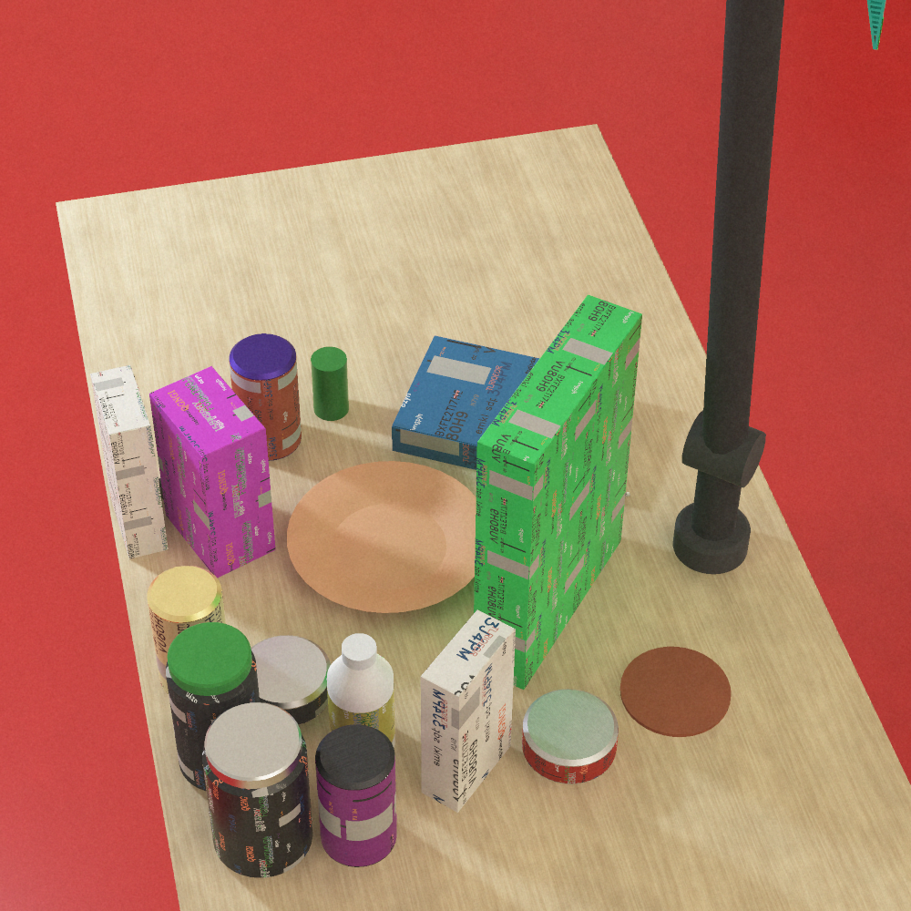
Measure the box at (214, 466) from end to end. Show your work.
Physical size ~ 19.9 cm
Opposite edges: (201, 370), (229, 571)
Apparent size = sqrt((229 - 201)**2 + (571 - 370)**2) = 203 px
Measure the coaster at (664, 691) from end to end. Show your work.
Physical size ~ 10.0 cm
Opposite edges: (620, 691), (730, 691)
Apparent size = 730 - 620 = 110 px
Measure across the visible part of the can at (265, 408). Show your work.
Physical size ~ 13.2 cm
Opposite edges: (261, 333), (269, 460)
Apparent size = sqrt((269 - 261)**2 + (460 - 333)**2) = 127 px
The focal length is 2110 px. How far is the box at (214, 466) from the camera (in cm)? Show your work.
Distance = focal length * physical size / apparent size = 2110 * 19.9 / 203 = 206.8 cm
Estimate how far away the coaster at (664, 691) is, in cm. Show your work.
Distance = focal length * physical size / apparent size = 2110 * 10.0 / 110 = 191.8 cm
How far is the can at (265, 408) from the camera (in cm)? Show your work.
Distance = focal length * physical size / apparent size = 2110 * 13.2 / 127 = 219.3 cm
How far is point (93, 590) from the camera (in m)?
2.918
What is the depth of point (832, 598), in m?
2.916
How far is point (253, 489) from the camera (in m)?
1.982
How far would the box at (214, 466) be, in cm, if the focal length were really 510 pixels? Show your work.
Distance = focal length * physical size / apparent size = 510 * 19.9 / 203 = 50.0 cm
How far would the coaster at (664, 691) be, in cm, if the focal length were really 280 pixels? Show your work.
Distance = focal length * physical size / apparent size = 280 * 10.0 / 110 = 25.5 cm
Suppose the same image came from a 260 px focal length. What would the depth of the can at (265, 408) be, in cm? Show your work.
Distance = focal length * physical size / apparent size = 260 * 13.2 / 127 = 27.0 cm
